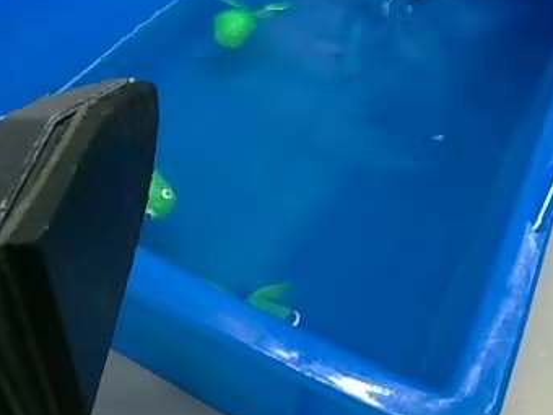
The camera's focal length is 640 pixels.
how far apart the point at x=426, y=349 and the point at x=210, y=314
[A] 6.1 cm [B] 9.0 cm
B
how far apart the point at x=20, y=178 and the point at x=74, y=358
2.0 cm.
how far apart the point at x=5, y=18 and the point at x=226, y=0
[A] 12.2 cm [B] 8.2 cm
A
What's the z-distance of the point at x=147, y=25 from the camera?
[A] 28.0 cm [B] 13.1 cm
A
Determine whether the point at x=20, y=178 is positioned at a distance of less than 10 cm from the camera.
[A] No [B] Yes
B
